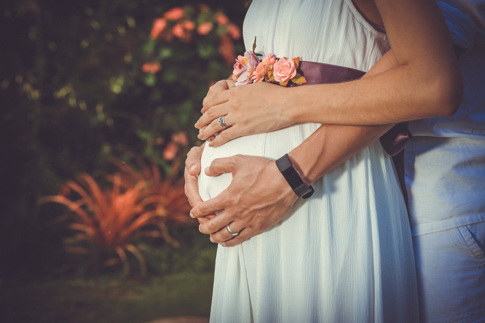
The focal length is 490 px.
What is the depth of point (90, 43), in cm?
228.3
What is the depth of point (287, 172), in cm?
70.8
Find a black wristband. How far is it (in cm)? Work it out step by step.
Pixel: (293, 177)
Edges: (279, 158), (308, 197)
Size in the image = √((308 - 279)² + (197 - 158)²) = 49 px
Actual size ≈ 7.0 cm
Depth = focal length × actual size / size in the image = 490 × 7.0 / 49 = 70.0 cm
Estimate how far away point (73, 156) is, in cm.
226.6
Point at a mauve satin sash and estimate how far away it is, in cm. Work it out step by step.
Pixel: (351, 74)
Edges: (303, 60), (406, 204)
Size in the image = √((406 - 303)² + (204 - 60)²) = 177 px
Actual size ≈ 27.2 cm
Depth = focal length × actual size / size in the image = 490 × 27.2 / 177 = 75.3 cm
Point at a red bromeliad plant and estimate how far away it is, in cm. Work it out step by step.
Pixel: (122, 213)
Edges: (70, 227), (184, 197)
Size in the image = √((184 - 70)² + (227 - 197)²) = 118 px
Actual size ≈ 51.2 cm
Depth = focal length × actual size / size in the image = 490 × 51.2 / 118 = 212.6 cm
